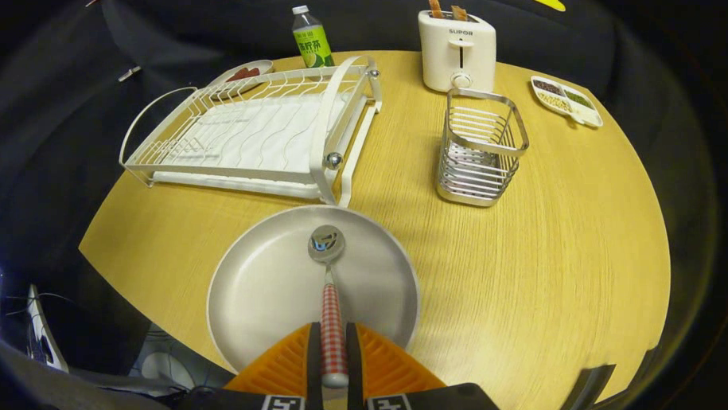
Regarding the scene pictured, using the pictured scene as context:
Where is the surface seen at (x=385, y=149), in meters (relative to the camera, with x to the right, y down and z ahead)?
(0.029, -0.083, 0.330)

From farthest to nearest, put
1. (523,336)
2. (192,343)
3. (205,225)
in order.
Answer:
(205,225) > (192,343) > (523,336)

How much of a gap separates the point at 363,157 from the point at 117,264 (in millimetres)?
445

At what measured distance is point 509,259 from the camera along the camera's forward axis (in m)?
0.216

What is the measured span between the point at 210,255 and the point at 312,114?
27.6 centimetres

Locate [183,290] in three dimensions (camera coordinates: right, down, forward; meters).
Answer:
(-0.213, 0.113, 0.239)

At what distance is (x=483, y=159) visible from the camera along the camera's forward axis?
0.924 ft

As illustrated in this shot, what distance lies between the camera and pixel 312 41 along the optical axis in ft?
1.286

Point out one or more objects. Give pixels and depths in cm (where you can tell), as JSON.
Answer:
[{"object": "spoon", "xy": [331, 287]}, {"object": "plate", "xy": [267, 294], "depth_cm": 21.6}, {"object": "toaster", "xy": [457, 49], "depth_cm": 30.8}, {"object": "wire basket", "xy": [480, 159]}, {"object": "white dish rack", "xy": [255, 135], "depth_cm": 36.9}, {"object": "divided dish", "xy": [566, 100]}]

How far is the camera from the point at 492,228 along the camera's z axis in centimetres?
23.8

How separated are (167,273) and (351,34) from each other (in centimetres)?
76.6

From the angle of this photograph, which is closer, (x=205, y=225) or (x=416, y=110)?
(x=205, y=225)

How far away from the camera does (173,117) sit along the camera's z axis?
382mm

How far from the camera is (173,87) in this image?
0.703 m

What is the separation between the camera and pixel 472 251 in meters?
0.226

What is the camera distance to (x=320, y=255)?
8.51 inches

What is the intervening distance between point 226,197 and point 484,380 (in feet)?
1.239

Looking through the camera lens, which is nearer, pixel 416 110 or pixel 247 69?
pixel 416 110
